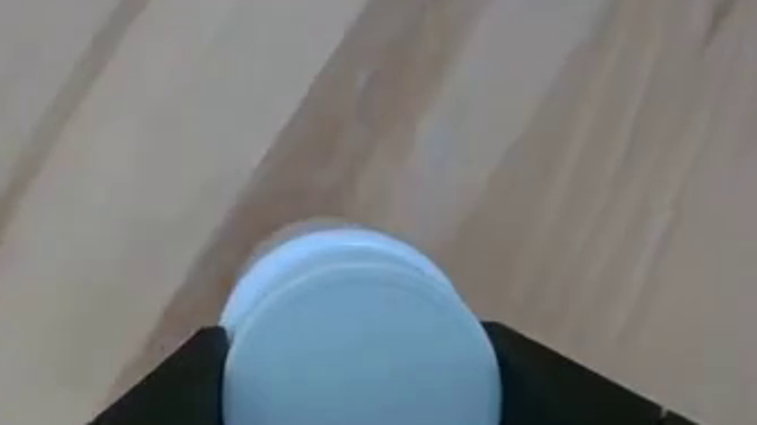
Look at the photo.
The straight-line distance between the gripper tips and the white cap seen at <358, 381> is 2.1 cm.
